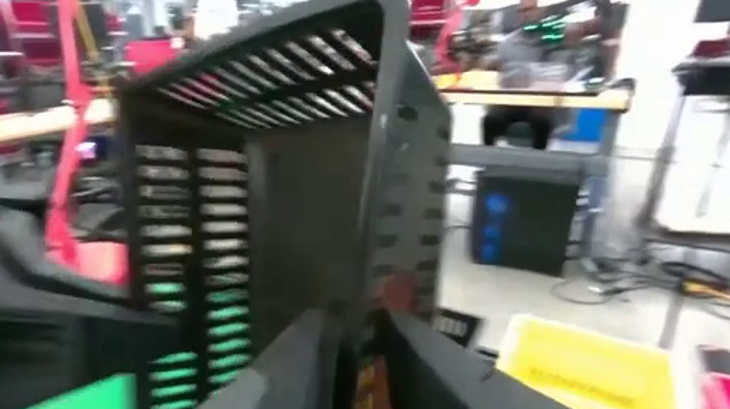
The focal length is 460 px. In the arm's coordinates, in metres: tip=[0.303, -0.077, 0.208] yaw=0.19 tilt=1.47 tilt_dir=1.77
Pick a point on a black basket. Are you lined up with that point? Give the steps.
Black basket: pixel (284, 127)
Going straight down, the gripper lands at: (350, 328)
Error right in the image ≈ -0.019 m
Error up in the image ≈ 0.109 m
Image right, in the arm's axes = (cos(yaw), sin(yaw)) = (cos(0.19), sin(0.19)) = (0.982, 0.189)
Image up, in the arm's axes = (-sin(yaw), cos(yaw)) = (-0.189, 0.982)
Move = error right × image right + error up × image up = -0.019 × (0.982, 0.189) + 0.109 × (-0.189, 0.982) = (-0.039, 0.103) m
Target = tip + move = (0.303, -0.077) + (-0.039, 0.103) = (0.264, 0.026) m
Length of the move = √((-0.039)² + 0.103²) = 0.110 m
Lined up (within 0.02 m)? 0.110 ≥ 0.02, so no
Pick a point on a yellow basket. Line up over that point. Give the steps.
Yellow basket: pixel (607, 375)
Going straight down, the gripper lands at: (350, 328)
Error right in the image ≈ 0.208 m
Error up in the image ≈ 0.185 m (as if seen from straight overhead; perspective puts the point's pixel below the landing spot)
Image right, in the arm's axes = (cos(yaw), sin(yaw)) = (cos(0.19), sin(0.19)) = (0.982, 0.189)
Image up, in the arm's axes = (-sin(yaw), cos(yaw)) = (-0.189, 0.982)
Move = error right × image right + error up × image up = 0.208 × (0.982, 0.189) + 0.185 × (-0.189, 0.982) = (0.169, 0.221) m
Target = tip + move = (0.303, -0.077) + (0.169, 0.221) = (0.472, 0.144) m
Length of the move = √(0.169² + 0.221²) = 0.278 m
Already lined up (within 0.02 m)? 0.278 ≥ 0.02, so no
